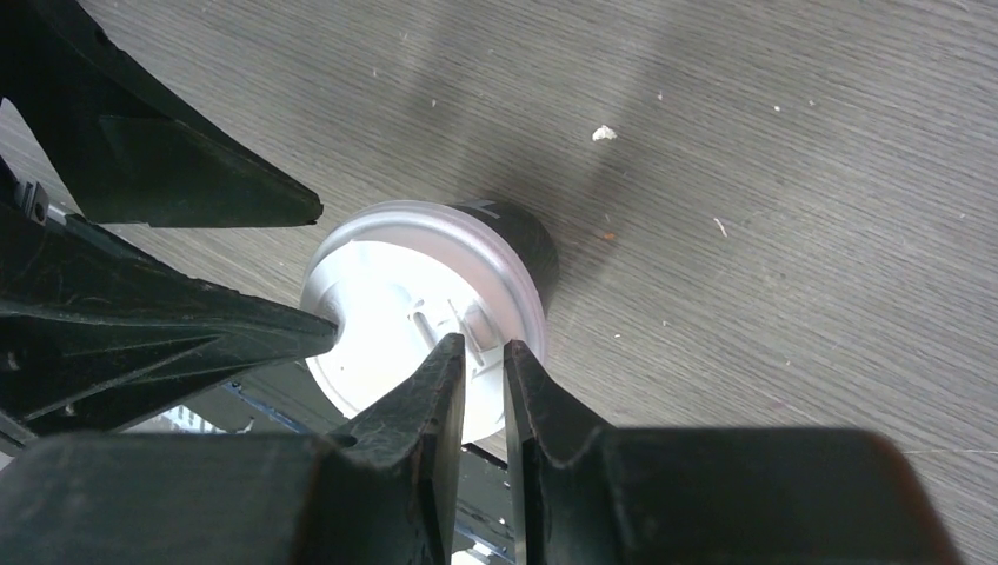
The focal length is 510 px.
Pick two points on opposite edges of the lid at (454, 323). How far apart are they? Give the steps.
True size ≈ 8.1 cm
Opposite edges: (302, 291), (545, 343)
Apparent size = √((545 − 302)² + (343 − 291)²) = 249 px
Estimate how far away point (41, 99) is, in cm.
13.6
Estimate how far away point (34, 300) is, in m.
0.100
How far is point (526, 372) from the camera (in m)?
0.114
